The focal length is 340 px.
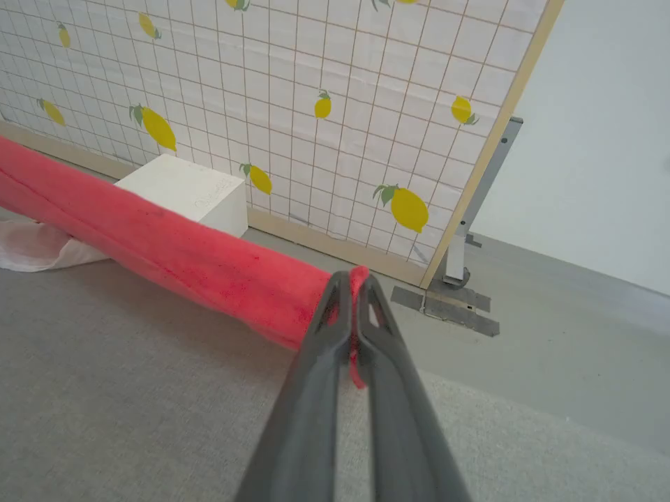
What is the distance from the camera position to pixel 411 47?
1.692 feet

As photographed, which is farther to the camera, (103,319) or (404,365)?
(103,319)

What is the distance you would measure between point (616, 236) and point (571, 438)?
70.0 centimetres

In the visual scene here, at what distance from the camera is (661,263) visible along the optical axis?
2.488 ft

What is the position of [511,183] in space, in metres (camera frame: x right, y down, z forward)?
(0.400, -0.154, 0.767)

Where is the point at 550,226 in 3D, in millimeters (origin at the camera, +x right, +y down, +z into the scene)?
(510, -59, 800)

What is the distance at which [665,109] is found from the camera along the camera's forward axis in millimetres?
587

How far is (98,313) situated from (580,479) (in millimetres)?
372

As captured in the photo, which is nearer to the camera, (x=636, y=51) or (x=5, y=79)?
(x=636, y=51)

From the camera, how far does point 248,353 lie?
0.866ft

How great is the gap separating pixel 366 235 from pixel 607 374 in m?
0.60

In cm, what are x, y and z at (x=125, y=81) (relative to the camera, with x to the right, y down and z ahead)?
(-45.2, -36.7, 74.0)

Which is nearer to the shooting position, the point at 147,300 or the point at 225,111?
the point at 147,300

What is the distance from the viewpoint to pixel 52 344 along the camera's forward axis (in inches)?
9.42

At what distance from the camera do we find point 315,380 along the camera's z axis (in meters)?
0.07

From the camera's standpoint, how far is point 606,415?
0.65 metres

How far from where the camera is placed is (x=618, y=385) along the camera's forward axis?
705 millimetres

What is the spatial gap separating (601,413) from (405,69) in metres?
0.75

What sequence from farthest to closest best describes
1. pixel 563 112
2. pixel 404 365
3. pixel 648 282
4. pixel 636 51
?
pixel 648 282, pixel 563 112, pixel 636 51, pixel 404 365

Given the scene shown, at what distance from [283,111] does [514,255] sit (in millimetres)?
678

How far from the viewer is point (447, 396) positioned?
27.1 centimetres

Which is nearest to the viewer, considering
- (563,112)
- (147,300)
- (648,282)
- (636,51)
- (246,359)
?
(246,359)

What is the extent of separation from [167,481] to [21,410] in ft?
0.34
